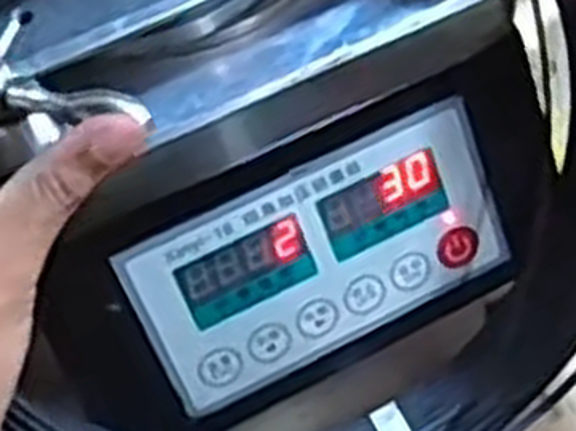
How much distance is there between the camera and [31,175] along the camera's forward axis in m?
0.385

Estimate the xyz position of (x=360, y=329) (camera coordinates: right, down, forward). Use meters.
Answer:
(0.032, 0.048, 0.524)

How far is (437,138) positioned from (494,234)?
5.5 centimetres

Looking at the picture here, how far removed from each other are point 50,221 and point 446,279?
0.200 meters

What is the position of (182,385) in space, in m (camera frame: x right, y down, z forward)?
(-0.042, 0.068, 0.508)

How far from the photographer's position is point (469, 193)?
1.683 ft

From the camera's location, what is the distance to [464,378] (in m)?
0.523

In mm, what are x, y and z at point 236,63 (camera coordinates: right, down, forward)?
(-19, -57, 451)

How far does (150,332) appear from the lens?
19.41 inches

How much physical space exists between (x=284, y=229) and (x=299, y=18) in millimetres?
90

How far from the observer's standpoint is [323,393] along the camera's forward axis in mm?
636

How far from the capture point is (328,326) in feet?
1.703

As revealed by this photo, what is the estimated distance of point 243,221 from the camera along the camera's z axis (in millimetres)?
486

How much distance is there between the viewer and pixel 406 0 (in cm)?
45.1

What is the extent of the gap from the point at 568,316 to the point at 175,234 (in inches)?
6.90

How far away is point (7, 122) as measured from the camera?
0.407m
